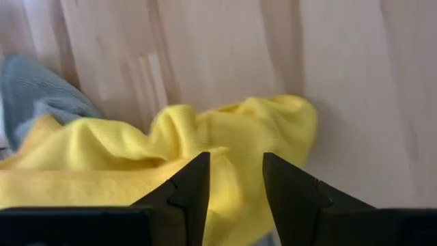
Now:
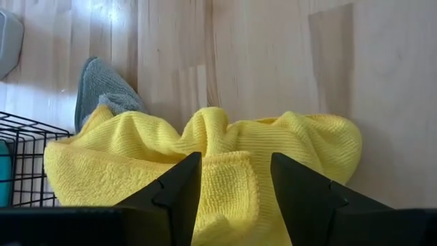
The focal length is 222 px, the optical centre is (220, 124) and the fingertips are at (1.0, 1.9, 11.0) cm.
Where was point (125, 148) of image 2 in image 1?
[88, 161]
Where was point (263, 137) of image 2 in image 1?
[234, 128]
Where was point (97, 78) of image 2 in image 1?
[26, 80]
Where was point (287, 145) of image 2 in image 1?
[258, 133]
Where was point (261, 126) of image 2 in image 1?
[230, 116]
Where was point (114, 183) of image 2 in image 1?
[84, 201]
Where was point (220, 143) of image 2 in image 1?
[194, 140]
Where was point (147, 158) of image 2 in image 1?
[117, 168]
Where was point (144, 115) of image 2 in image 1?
[103, 122]
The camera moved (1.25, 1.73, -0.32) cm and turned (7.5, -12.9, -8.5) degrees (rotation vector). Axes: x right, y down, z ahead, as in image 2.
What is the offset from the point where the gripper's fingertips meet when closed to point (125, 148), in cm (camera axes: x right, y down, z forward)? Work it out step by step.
In image 1: (88, 161)
Lens distortion: small
Without the rotation = (88, 161) rotated by (-7.5, 12.9, 8.5) degrees = (141, 171)
Disparity in y = 171 - 148 = 23 px
Pixels from centre = 171 - 124 = 47 px
Depth = (focal length * move down - pixels from centre * move ahead) / disparity = (222 * 1.73 - 47 * (-0.32)) / 23 = (384.06 - (-15.04)) / 23 = 399.1 / 23 = 17.4 cm
Right of the camera = (x - centre x) * depth / focal length = (125 - 220) * 17.4 / 222 = -7.4 cm
Down from the camera = (y - centre y) * depth / focal length = (148 - 124) * 17.4 / 222 = 1.9 cm
From the fingertips = (right, down, depth) - fingertips = (-7.4, 1.9, 17.4) - (1.0, 1.9, 11.0) = (-8.4, 0.0, 6.4) cm
Would the fingertips close on that exact spot? no
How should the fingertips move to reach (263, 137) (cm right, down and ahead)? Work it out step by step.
In image 1: (234, 128)
Lens distortion: small
Without the rotation = (234, 128) rotated by (-7.5, 12.9, 8.5) degrees = (283, 164)
Disparity in y = 164 - 137 = 27 px
Pixels from centre = 164 - 124 = 40 px
Depth = (focal length * move down - pixels from centre * move ahead) / disparity = (222 * 1.73 - 40 * (-0.32)) / 27 = (384.06 - (-12.8)) / 27 = 396.86 / 27 = 14.7 cm
Right of the camera = (x - centre x) * depth / focal length = (263 - 220) * 14.7 / 222 = 2.8 cm
Down from the camera = (y - centre y) * depth / focal length = (137 - 124) * 14.7 / 222 = 0.9 cm
From the fingertips = (right, down, depth) - fingertips = (2.8, 0.9, 14.7) - (1.0, 1.9, 11.0) = (1.8, -1.0, 3.7) cm
Would the fingertips close on that exact spot? no
